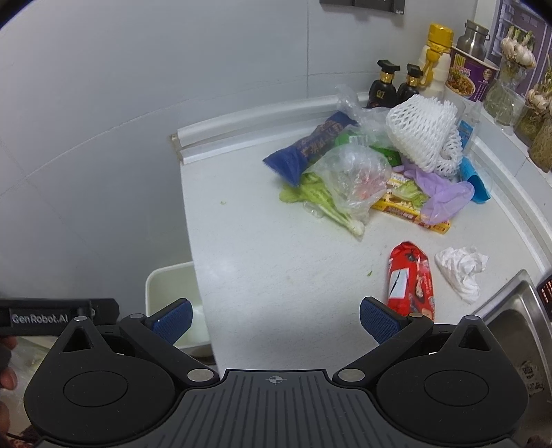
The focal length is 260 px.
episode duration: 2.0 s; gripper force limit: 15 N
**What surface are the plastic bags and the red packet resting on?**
A white countertop

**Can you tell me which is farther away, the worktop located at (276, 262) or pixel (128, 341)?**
worktop located at (276, 262)

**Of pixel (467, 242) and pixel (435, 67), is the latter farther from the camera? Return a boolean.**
true

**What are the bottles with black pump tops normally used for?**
They are normally used to dispense a liquid, such as soap, by pressing the pump.

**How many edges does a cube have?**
12 edges

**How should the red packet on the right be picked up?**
Grip it gently by its sides so the packaging isn't crushed or torn.

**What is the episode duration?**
2.0 s

